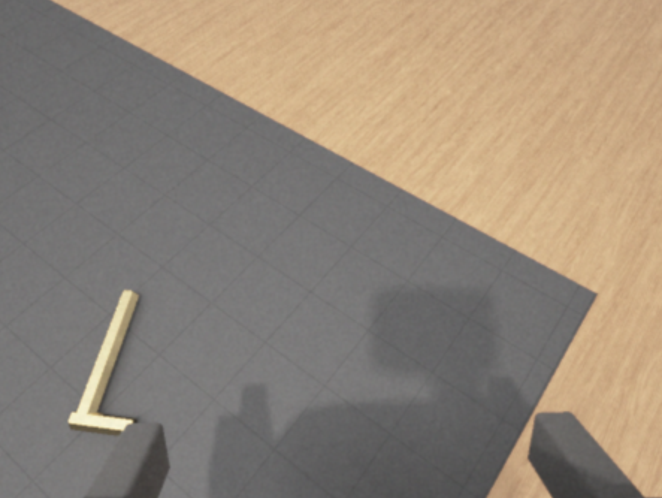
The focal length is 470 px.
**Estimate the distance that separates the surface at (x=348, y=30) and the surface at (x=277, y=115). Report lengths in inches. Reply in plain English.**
The estimated distance from the surface at (x=277, y=115) to the surface at (x=348, y=30) is 22.7 in.

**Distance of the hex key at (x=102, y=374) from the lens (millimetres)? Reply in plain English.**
The camera is separated from the hex key at (x=102, y=374) by 199 mm.

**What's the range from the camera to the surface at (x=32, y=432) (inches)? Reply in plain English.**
Measured from the camera, the surface at (x=32, y=432) is 7.5 in away.

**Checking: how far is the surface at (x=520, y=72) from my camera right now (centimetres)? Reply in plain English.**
The estimated depth of the surface at (x=520, y=72) from the camera is 188.4 cm.

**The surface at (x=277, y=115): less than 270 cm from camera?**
yes

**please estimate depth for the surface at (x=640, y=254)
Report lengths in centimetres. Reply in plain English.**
From the viewpoint of this photo, the surface at (x=640, y=254) is 140.1 cm away.

